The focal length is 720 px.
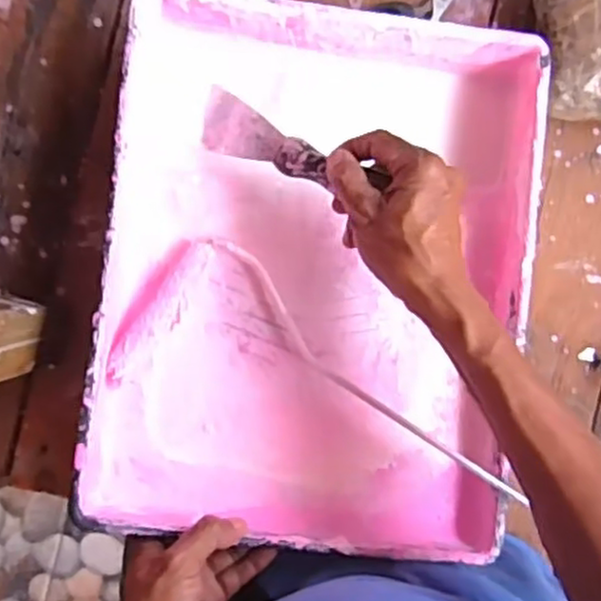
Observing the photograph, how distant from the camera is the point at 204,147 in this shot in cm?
51.8

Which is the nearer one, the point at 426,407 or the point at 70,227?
the point at 426,407

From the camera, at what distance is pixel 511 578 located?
493 millimetres

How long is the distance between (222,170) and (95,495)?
0.776ft

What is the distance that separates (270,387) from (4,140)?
0.277 m

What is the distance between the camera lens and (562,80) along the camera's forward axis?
0.516 metres

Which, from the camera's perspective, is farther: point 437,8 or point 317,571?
point 437,8

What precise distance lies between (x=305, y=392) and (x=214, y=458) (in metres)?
0.075

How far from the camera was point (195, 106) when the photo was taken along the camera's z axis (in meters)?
0.519

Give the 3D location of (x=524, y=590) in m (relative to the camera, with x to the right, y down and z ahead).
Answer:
(0.155, 0.200, 0.487)

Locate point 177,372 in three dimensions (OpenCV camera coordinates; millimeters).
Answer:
(-82, 48, 489)

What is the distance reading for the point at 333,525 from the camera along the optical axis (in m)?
0.478

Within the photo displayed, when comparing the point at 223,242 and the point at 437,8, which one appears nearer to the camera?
the point at 223,242

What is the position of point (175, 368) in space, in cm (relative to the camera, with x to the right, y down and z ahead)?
(-8.3, 4.6, 49.0)

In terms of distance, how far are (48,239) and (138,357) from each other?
0.445 feet

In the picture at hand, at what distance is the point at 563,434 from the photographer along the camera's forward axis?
35.9 centimetres

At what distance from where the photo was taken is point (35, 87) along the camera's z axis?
22.00 inches

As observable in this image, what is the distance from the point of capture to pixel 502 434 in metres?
0.378

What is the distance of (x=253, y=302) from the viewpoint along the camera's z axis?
50.5cm

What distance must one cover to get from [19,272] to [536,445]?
1.300ft

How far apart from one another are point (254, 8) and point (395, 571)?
0.381 m
